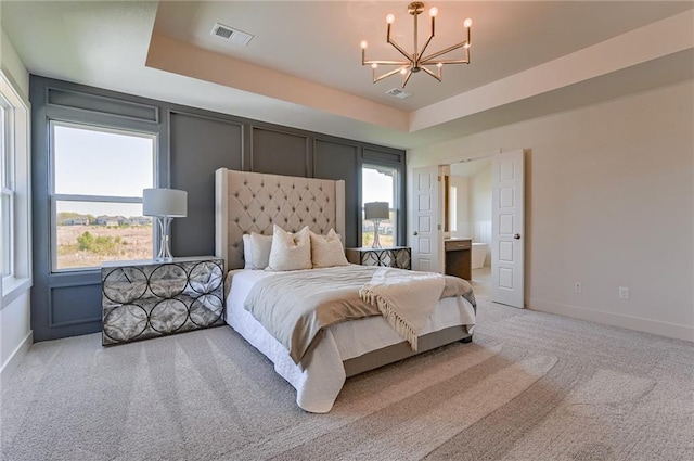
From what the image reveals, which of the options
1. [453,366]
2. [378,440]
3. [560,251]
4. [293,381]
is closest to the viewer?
[378,440]

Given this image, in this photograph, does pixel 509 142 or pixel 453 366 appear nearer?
pixel 453 366

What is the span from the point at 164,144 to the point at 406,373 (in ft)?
11.4

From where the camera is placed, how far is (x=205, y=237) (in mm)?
4023

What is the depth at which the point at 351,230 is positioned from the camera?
5.38 m

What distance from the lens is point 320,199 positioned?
470 centimetres

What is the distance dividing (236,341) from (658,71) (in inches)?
180

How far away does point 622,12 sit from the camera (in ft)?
8.38

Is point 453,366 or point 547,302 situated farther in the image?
point 547,302

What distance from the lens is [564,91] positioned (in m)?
3.38

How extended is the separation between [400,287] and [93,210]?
3233mm

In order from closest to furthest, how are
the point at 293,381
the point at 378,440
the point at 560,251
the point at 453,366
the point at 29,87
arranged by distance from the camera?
the point at 378,440
the point at 293,381
the point at 453,366
the point at 29,87
the point at 560,251

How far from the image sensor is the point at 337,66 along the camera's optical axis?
11.3 feet

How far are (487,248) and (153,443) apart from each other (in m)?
8.25

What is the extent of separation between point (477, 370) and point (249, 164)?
11.5 ft

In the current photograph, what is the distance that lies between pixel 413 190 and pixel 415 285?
11.2 feet

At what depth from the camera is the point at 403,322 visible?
8.23 ft

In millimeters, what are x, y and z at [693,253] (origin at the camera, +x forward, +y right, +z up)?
(3145, 3307, -217)

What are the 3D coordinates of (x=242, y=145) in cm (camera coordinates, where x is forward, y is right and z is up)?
(427, -136, 110)

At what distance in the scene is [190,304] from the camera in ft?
11.3

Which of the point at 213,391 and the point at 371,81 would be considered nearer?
the point at 213,391

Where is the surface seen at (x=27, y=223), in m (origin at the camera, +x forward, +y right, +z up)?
(2.96, -2.87, 0.06)

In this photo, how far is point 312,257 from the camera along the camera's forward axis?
3.86m
